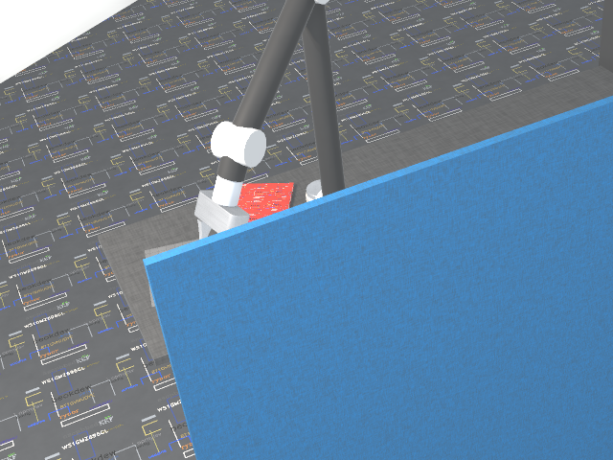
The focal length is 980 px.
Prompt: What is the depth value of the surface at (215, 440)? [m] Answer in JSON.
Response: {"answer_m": 2.02}

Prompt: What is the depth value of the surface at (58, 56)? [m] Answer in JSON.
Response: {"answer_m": 5.13}

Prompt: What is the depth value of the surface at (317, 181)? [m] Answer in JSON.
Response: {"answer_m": 2.65}

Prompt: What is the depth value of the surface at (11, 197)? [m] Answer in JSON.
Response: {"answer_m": 4.12}

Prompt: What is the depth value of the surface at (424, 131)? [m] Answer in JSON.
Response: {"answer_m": 3.00}

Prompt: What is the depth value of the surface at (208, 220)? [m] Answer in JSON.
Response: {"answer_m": 2.00}

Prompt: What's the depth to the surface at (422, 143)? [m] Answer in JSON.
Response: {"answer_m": 2.95}

